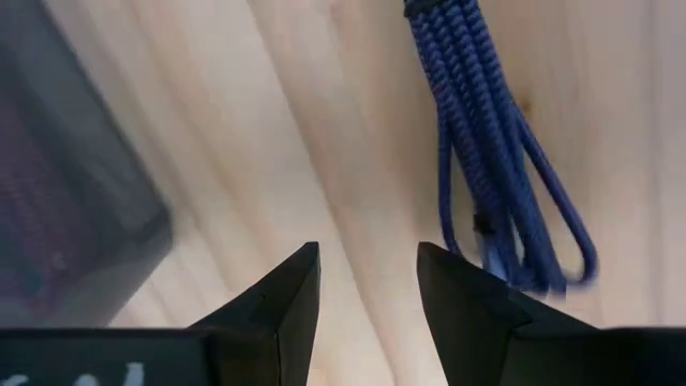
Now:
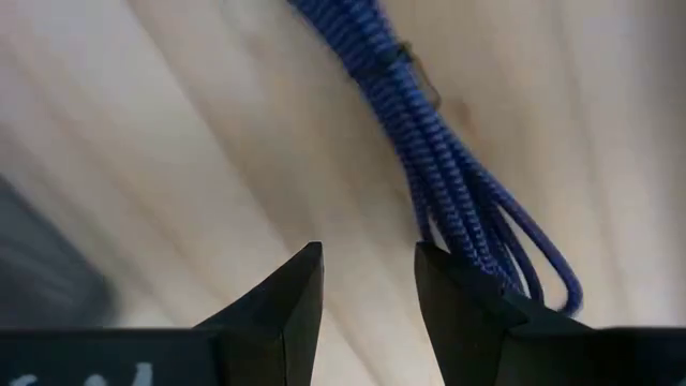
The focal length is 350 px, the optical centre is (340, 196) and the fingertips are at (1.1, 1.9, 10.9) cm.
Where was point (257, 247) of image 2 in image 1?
[305, 208]
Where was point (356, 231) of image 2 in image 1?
[397, 210]
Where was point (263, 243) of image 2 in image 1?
[311, 206]
